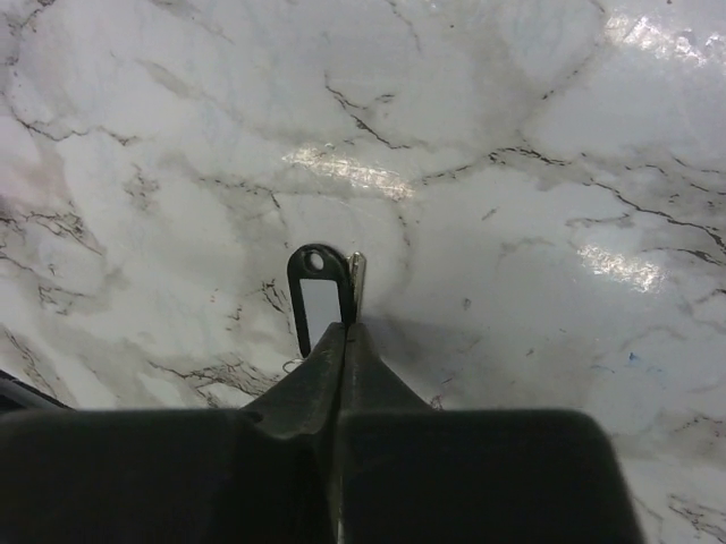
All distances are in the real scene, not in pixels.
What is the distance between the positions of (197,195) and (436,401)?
10.9cm

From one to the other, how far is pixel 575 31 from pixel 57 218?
193 mm

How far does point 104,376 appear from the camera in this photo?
21.3 centimetres

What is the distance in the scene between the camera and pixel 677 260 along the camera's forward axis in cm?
11.4

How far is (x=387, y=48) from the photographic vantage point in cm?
11.5

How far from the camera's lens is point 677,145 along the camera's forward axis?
0.104 meters

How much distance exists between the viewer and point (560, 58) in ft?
0.341

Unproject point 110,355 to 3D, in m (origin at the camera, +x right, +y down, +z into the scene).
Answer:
(-0.118, 0.037, 0.204)

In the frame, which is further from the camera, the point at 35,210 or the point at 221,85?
the point at 35,210

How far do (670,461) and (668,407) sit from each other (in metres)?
0.021

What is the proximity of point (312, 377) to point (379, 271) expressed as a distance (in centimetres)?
5.4

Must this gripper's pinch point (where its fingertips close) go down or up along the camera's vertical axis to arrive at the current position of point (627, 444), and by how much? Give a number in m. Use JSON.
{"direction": "down", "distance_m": 0.035}

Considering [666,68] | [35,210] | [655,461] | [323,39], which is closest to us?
[666,68]

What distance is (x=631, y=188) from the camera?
111mm

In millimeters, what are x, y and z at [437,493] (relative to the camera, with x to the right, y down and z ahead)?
(5, 15, 30)

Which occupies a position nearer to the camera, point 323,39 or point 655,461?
point 323,39

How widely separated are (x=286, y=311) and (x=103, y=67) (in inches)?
3.94

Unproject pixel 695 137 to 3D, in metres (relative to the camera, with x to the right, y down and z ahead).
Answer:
(0.077, -0.032, 0.102)

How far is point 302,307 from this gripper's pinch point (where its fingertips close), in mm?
19

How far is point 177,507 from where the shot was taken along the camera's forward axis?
0.030m

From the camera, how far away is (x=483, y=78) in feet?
0.364

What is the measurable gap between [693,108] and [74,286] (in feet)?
0.741

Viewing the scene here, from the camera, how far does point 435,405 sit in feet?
0.516

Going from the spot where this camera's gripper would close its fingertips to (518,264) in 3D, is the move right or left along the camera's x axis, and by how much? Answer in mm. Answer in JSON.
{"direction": "right", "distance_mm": 50}

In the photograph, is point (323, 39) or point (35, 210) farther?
point (35, 210)

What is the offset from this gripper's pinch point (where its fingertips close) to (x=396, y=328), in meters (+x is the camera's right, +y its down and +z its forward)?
(0.016, -0.002, 0.000)

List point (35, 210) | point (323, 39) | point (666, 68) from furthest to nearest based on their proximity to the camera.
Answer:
point (35, 210), point (323, 39), point (666, 68)
